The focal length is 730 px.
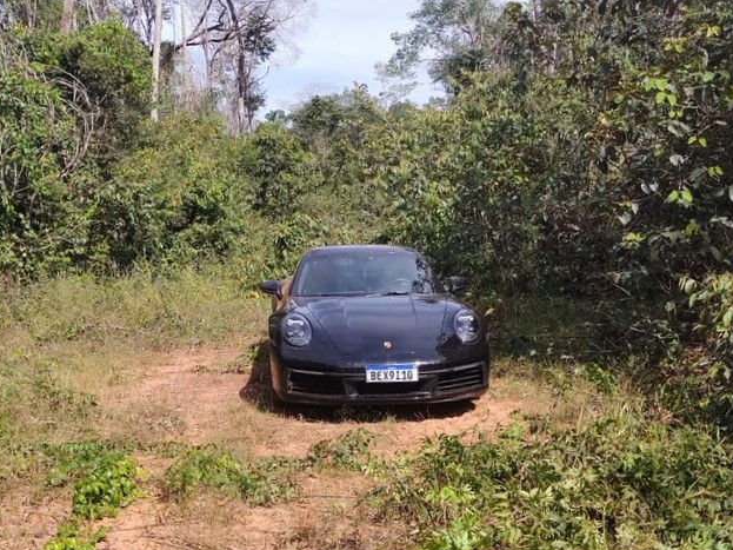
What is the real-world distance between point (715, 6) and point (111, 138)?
11425 mm

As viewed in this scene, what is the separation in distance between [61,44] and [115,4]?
71.4 feet

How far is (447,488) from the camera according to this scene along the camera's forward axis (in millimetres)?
3586

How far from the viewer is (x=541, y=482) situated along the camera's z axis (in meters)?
3.54

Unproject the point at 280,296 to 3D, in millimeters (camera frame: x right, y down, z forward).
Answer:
(-767, 191, 6547)

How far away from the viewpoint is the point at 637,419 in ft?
13.9

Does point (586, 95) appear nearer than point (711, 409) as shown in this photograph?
No

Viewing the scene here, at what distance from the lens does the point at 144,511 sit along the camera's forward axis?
3.81 metres

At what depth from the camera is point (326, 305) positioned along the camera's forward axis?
224 inches

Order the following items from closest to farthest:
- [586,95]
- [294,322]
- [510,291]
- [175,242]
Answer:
[294,322], [586,95], [510,291], [175,242]

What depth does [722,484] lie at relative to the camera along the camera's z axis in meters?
3.44

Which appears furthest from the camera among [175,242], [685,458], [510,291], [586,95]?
[175,242]

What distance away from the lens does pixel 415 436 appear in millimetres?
4925

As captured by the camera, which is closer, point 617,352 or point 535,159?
point 617,352

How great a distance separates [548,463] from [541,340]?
3.41m

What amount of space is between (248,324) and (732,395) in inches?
224

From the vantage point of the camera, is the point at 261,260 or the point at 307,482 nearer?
the point at 307,482

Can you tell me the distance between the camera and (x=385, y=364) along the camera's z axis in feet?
16.5

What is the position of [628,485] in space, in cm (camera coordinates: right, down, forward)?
(127, 102, 345)

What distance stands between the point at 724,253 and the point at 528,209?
3.44m

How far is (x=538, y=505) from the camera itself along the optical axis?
327 centimetres

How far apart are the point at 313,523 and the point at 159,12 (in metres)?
23.5

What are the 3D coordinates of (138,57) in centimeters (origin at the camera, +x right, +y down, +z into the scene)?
(-466, -445, 1516)
